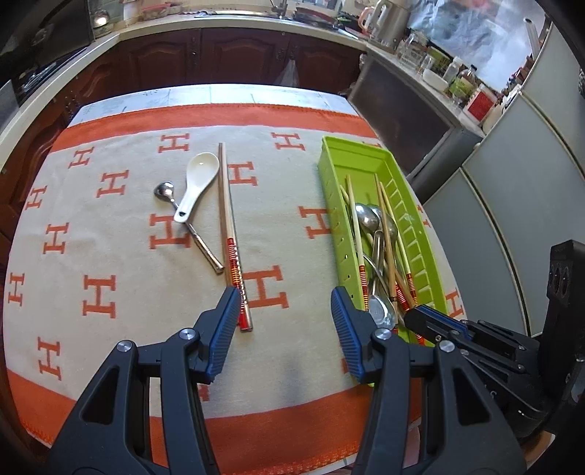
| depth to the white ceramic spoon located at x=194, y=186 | 244 mm. |
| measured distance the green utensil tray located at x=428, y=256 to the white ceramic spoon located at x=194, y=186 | 288 mm. |
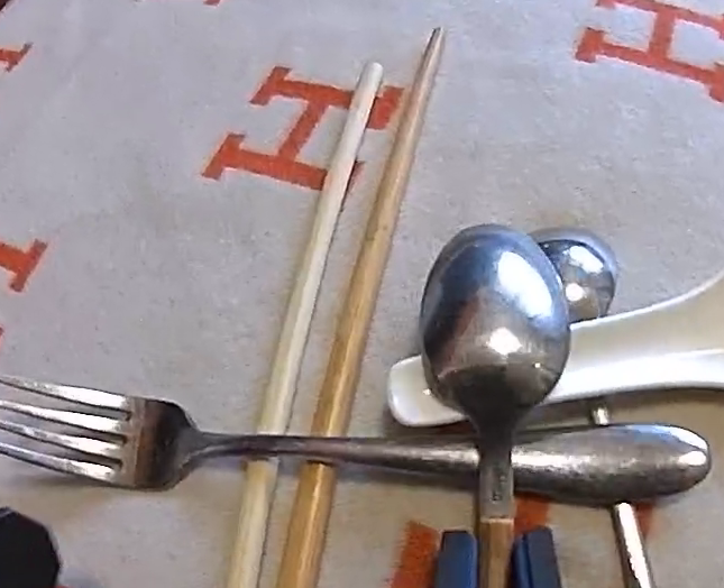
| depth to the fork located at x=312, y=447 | 136 mm. |
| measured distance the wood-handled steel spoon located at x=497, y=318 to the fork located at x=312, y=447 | 45 mm. |
